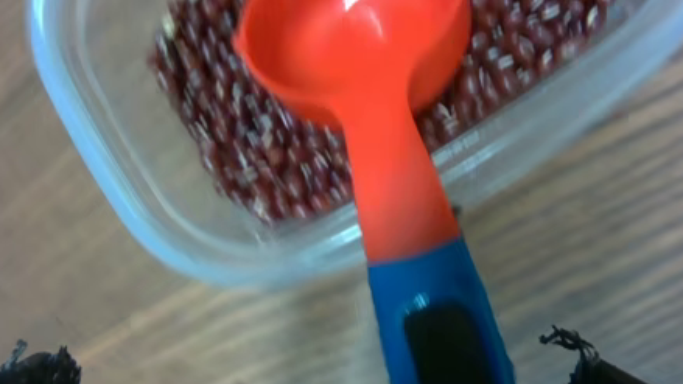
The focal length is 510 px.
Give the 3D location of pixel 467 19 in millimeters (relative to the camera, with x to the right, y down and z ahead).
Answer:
(33, -45, 133)

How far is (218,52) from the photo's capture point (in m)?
0.165

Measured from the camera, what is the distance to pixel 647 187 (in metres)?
0.172

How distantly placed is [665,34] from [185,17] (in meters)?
0.136

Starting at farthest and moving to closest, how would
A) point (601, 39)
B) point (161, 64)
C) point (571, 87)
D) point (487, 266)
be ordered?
point (487, 266) → point (161, 64) → point (601, 39) → point (571, 87)

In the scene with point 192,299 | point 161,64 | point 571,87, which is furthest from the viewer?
point 192,299

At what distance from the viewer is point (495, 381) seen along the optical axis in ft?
0.293

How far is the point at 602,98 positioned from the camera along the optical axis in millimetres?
109

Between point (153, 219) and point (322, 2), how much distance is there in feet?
0.280

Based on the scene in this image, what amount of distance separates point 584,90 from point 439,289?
0.053 m

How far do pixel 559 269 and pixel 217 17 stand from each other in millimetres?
145

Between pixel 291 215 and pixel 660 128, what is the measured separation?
126 mm

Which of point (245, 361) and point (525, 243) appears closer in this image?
point (525, 243)

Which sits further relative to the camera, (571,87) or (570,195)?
(570,195)

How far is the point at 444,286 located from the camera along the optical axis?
0.311ft

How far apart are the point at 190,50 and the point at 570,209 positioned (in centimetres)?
14.0

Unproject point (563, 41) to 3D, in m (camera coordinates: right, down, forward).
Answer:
(0.062, -0.042, 0.142)

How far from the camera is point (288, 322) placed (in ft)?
0.646

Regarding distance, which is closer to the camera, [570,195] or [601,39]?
[601,39]

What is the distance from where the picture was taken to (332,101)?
0.404ft

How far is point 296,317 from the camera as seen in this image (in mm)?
196

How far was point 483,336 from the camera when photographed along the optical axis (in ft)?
0.300

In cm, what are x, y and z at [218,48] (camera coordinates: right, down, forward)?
(-4.1, -4.7, 16.5)
